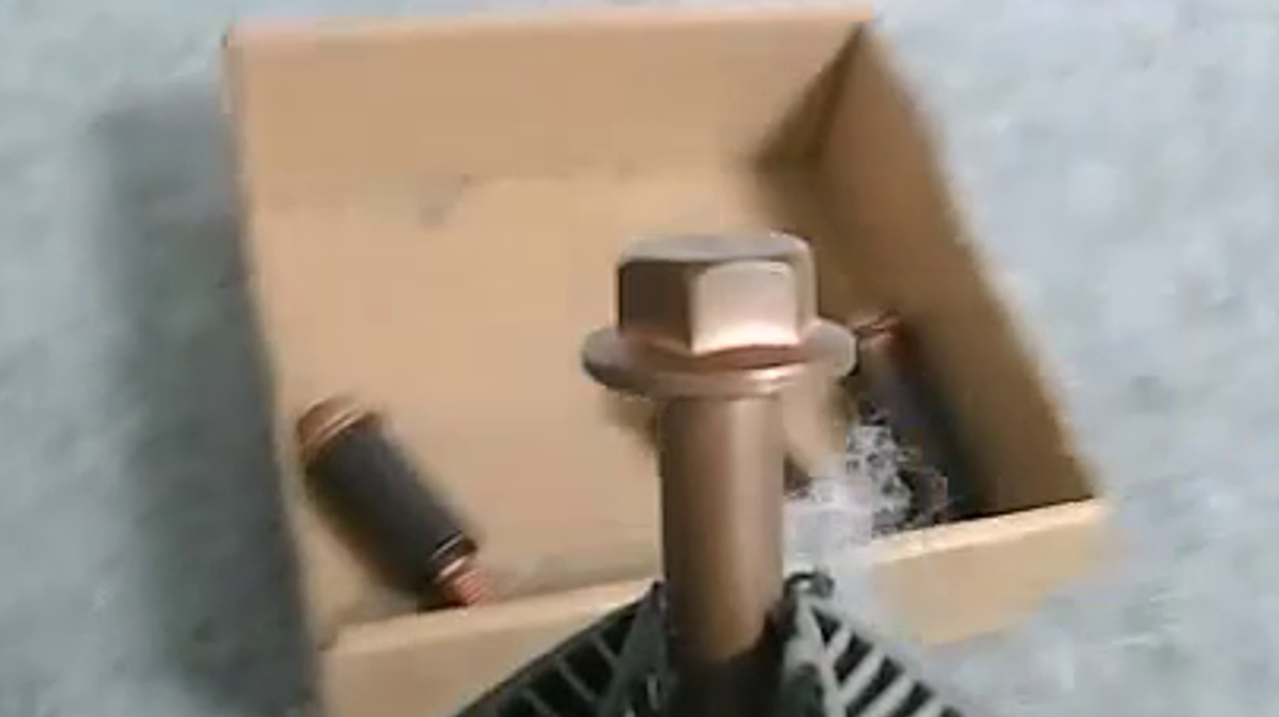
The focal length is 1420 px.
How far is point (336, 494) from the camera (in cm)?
29.7
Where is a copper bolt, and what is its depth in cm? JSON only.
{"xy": [718, 333], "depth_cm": 10.4}
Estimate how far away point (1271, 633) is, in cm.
34.1
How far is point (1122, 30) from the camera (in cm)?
47.3
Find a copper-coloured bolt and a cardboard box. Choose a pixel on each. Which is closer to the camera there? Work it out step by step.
Copper-coloured bolt: at (367, 481), depth ≈ 29.3 cm
Cardboard box: at (450, 175), depth ≈ 36.3 cm
Compare the depths: 29.3 < 36.3
Closer to the camera: copper-coloured bolt
